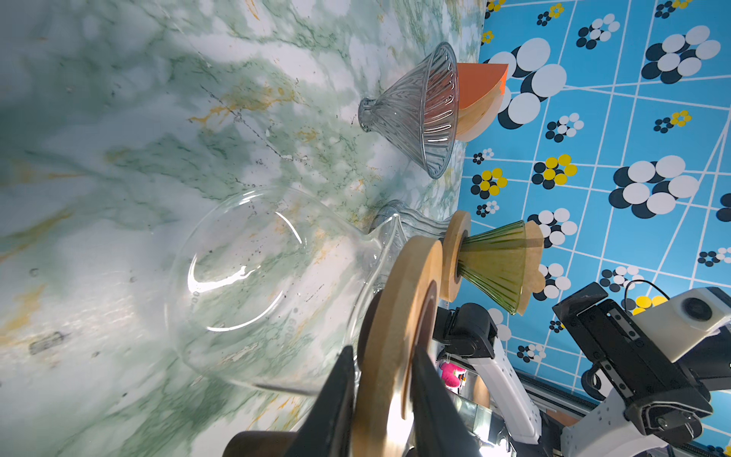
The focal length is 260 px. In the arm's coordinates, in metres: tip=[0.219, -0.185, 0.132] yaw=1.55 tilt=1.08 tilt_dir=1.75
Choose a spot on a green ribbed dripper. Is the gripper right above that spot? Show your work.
Green ribbed dripper: pixel (493, 265)
Where the gripper would land: (195, 275)
Offset right in the image ≈ 0.191 m
Offset up in the image ≈ -0.047 m (as if seen from straight overhead; perspective puts the point's pixel above the landing spot)
Image right, in the arm's axes = (cos(yaw), sin(yaw)) = (cos(1.55), sin(1.55)) = (0.021, 1.000)
Image up, in the arm's axes = (-sin(yaw), cos(yaw)) = (-1.000, 0.021)
Move = offset right × image right + offset up × image up = 0.191 × (0.021, 1.000) + (-0.047) × (-1.000, 0.021) = (0.051, 0.190) m
Goal = tip + move = (0.219, -0.185) + (0.051, 0.190) = (0.270, 0.005) m
Distance to move = √(0.051² + 0.190²) = 0.197 m
Lined up (within 0.02 m)? 0.197 ≥ 0.02, so no
